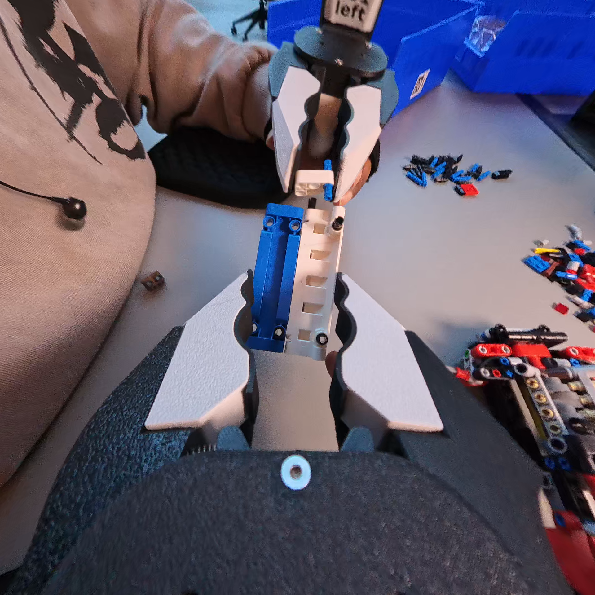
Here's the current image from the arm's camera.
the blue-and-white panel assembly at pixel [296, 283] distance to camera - 14.5 cm
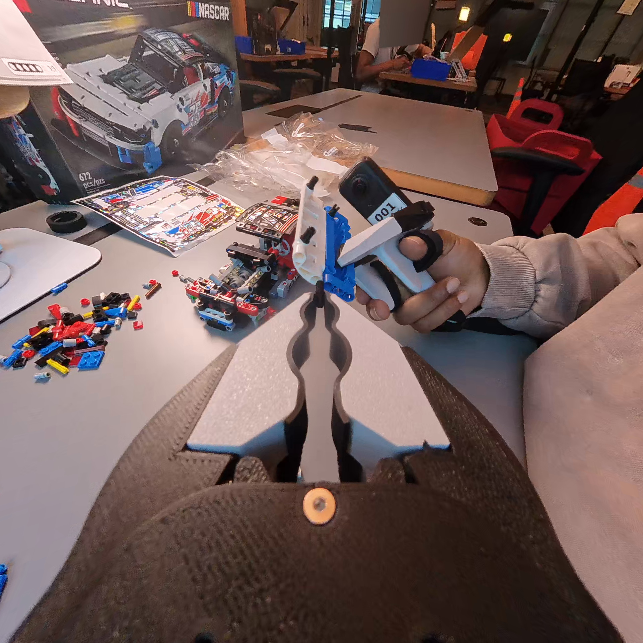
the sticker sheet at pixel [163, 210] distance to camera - 41.9 cm
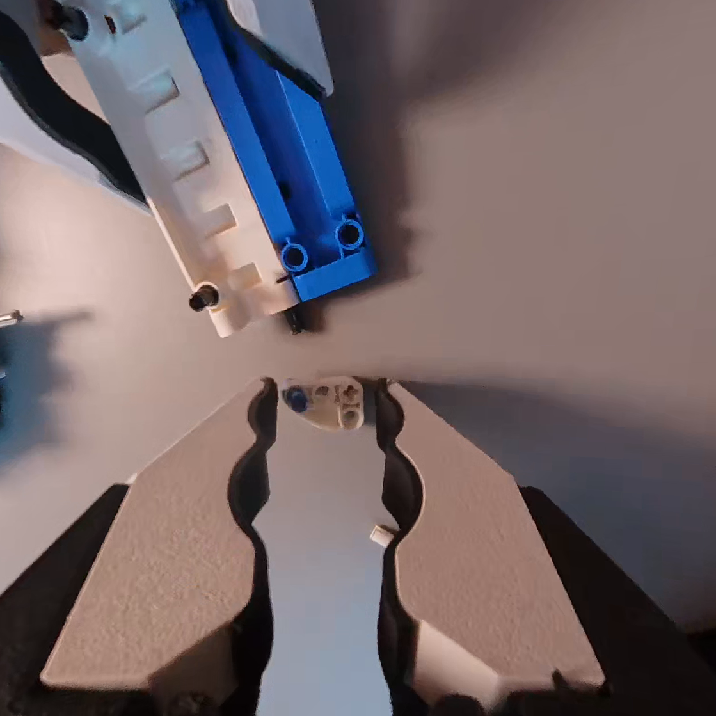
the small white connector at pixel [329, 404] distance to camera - 14.9 cm
